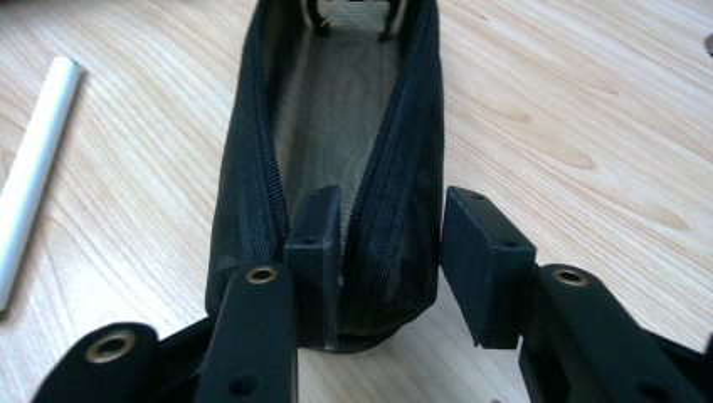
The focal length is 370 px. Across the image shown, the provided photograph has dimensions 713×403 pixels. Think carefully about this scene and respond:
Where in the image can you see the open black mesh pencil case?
(337,126)

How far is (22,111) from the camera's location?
0.648 feet

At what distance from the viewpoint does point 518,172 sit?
0.191 meters

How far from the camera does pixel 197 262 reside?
0.523 ft

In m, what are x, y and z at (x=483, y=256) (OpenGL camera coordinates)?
(0.027, -0.012, -0.077)

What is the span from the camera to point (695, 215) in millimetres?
182

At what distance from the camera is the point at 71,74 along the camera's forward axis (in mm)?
202

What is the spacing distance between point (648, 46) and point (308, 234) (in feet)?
0.971

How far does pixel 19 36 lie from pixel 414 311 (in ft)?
0.960

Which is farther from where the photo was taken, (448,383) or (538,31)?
(538,31)

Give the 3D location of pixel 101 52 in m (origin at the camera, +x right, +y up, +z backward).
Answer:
(-0.157, 0.092, -0.224)

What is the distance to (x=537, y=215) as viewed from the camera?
17.8 cm

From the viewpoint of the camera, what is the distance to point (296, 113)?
199 millimetres

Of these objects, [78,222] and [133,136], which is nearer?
[78,222]

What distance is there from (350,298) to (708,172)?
223mm

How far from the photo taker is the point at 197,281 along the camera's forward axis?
0.156 metres

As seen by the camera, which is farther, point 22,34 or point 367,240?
point 22,34

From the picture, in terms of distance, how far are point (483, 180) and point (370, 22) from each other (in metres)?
0.134
